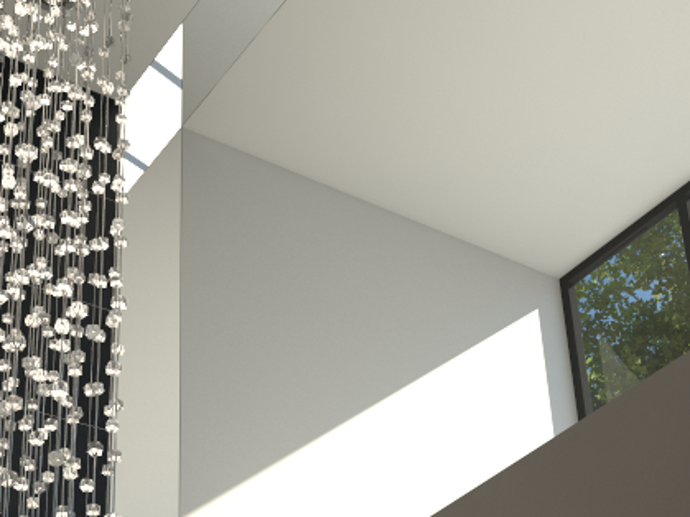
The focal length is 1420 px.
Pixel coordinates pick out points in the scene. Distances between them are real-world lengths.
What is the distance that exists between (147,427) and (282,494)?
65cm

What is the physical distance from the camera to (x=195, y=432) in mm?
5804

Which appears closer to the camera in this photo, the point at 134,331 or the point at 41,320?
the point at 41,320

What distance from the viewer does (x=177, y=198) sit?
21.1 ft

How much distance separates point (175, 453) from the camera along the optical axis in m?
5.69

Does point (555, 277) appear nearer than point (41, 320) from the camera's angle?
No

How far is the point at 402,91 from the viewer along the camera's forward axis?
21.5 ft

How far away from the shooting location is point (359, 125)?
22.1 feet

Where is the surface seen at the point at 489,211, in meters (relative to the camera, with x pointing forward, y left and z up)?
(7.29, -0.73, 0.23)

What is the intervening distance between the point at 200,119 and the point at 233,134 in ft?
0.57

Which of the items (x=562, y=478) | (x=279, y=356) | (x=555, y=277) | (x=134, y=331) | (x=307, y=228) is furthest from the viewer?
(x=555, y=277)

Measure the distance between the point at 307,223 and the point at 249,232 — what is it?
366 mm

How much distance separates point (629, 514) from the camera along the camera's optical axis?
342cm

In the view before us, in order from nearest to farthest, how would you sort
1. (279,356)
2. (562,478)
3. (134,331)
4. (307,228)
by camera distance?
(562,478), (134,331), (279,356), (307,228)

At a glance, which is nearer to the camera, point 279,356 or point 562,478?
point 562,478

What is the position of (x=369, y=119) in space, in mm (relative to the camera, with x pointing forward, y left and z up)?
(6705, -116, 618)

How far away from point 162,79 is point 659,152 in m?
2.38

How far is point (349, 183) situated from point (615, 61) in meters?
1.41

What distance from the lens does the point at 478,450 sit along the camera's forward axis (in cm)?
672

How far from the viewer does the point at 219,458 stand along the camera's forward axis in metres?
5.80

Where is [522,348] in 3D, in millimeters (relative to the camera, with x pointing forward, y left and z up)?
(7304, -914, -461)

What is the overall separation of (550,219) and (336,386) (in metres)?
1.64

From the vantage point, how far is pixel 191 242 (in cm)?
635
